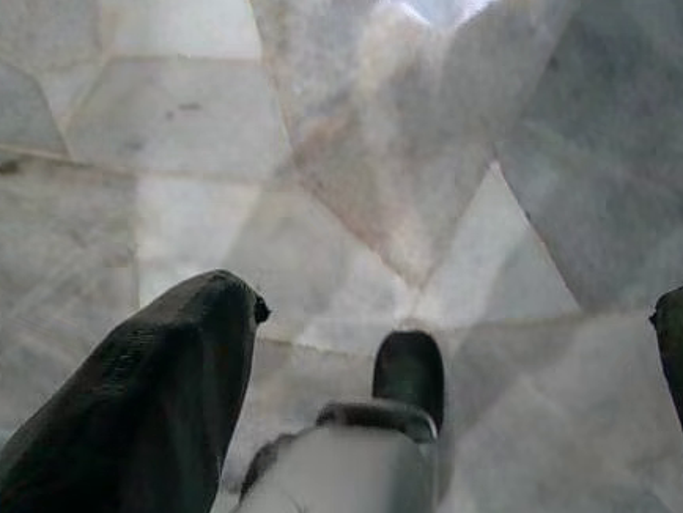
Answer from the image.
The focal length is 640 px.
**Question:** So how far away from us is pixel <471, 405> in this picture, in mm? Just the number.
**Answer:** 624

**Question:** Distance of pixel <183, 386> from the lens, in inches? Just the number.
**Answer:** 2.9

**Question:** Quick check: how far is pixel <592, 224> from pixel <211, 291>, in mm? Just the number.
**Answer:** 573

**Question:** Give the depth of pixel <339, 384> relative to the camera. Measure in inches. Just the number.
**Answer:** 25.5

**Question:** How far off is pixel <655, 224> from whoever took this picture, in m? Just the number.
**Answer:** 0.589

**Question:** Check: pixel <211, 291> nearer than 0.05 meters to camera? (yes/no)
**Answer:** No

